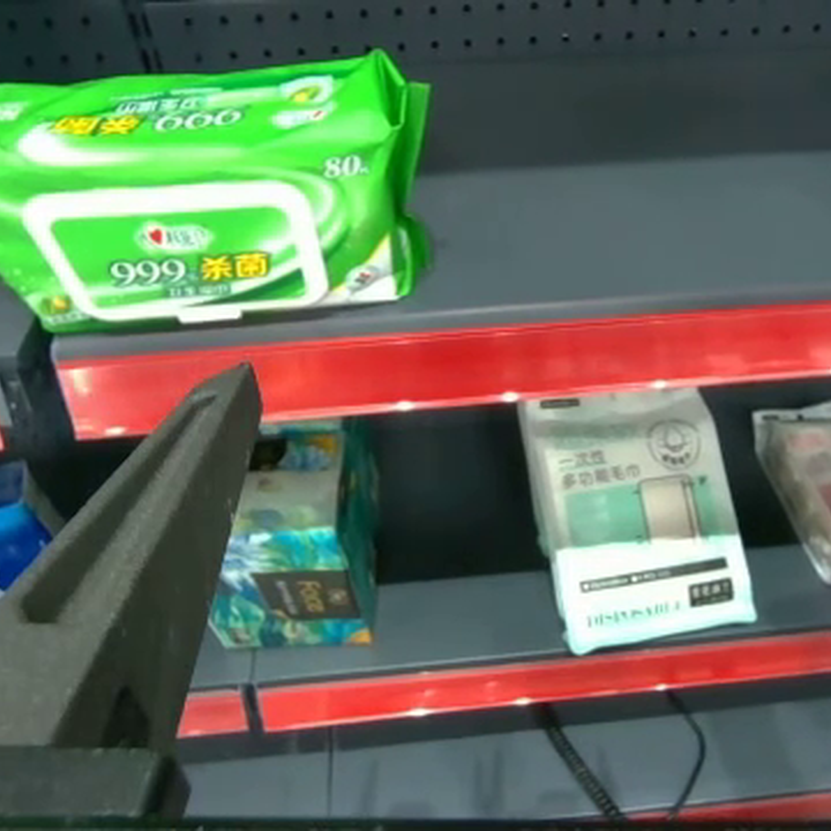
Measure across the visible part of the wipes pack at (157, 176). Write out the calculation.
Physical size ≈ 11.0 cm
Edges: (150, 75), (169, 321)
Size in the image = √((169 - 150)² + (321 - 75)²) = 247 px
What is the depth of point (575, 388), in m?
0.385
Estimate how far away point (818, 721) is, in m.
1.024
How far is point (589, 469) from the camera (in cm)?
69.0
